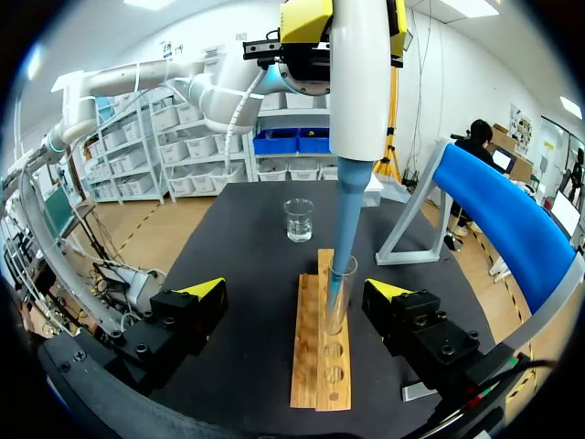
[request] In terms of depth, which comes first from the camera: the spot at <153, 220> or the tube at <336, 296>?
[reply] tube at <336, 296>
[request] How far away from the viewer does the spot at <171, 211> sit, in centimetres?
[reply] 200.9
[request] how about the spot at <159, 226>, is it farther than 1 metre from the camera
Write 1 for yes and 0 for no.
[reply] 1
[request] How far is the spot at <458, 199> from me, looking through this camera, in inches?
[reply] 7.6
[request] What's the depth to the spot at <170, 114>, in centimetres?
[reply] 152.5
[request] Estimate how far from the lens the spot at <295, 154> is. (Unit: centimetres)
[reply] 177.2
